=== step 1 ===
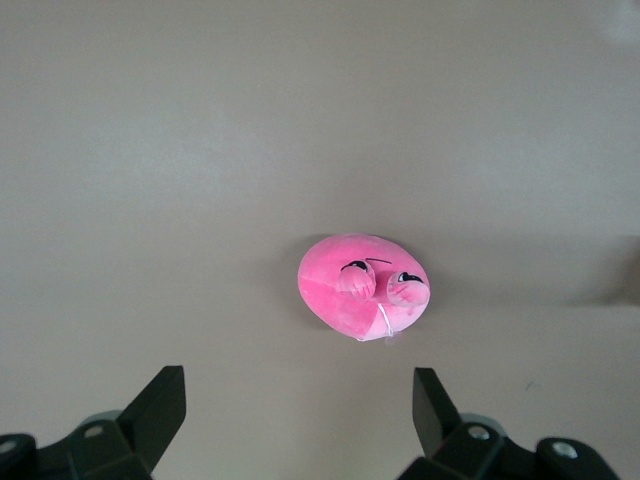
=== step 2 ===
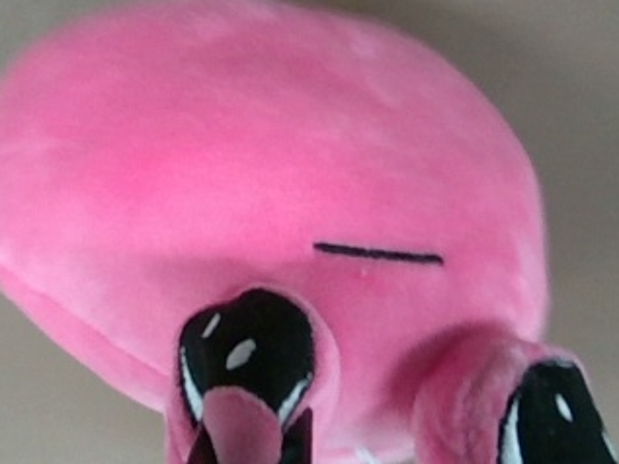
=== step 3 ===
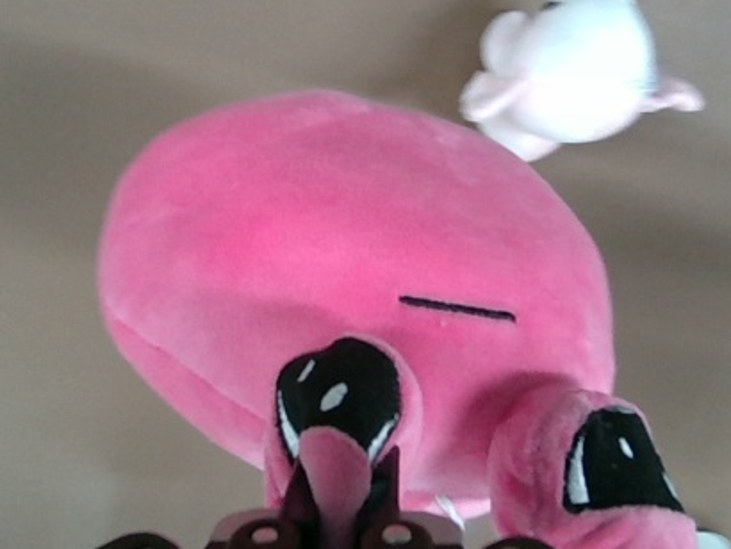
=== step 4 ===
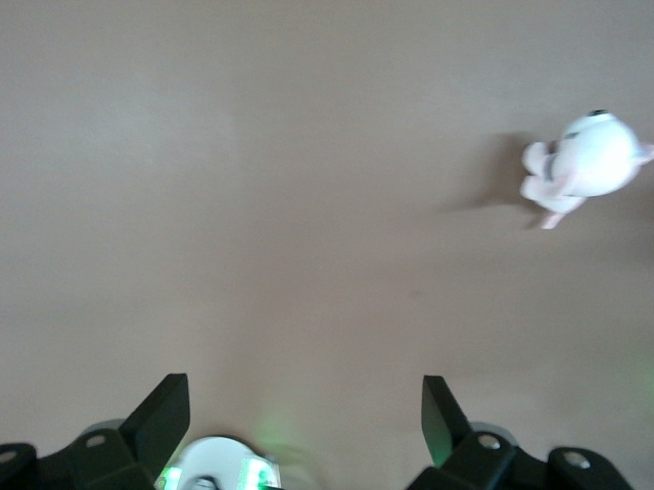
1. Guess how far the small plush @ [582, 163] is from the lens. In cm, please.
52.0
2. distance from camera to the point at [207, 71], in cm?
60.4
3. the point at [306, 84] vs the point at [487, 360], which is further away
point at [487, 360]
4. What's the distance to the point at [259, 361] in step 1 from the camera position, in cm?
66.0
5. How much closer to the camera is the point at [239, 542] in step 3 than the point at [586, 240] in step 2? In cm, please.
24.9
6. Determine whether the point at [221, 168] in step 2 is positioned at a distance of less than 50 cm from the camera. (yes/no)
Yes.
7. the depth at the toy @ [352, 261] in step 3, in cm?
19.0
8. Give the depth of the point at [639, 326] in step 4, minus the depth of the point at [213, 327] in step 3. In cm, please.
56.4
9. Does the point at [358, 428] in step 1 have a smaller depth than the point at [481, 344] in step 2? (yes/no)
No.
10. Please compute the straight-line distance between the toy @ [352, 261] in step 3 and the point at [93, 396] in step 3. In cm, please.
55.9
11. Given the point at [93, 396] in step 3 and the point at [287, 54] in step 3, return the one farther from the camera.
point at [93, 396] in step 3
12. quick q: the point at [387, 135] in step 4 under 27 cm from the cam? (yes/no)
No.
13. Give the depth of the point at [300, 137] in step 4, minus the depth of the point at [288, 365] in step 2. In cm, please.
48.1
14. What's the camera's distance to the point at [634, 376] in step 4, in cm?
77.8
